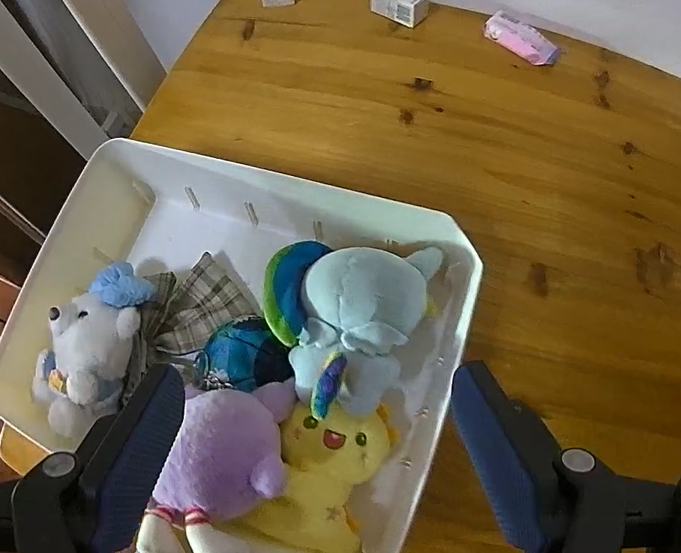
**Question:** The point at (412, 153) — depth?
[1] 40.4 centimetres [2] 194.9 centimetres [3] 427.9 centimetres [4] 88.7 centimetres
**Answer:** [1] 40.4 centimetres

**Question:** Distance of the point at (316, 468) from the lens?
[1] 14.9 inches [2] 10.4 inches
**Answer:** [2] 10.4 inches

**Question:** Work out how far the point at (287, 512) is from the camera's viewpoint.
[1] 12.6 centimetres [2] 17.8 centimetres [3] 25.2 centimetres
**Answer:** [3] 25.2 centimetres

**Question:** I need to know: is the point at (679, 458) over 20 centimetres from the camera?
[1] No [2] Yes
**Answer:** [2] Yes

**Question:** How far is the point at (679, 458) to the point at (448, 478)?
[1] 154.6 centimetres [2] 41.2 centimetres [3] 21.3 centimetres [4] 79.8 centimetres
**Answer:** [3] 21.3 centimetres

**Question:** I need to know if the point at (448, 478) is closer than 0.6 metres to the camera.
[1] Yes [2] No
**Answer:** [1] Yes

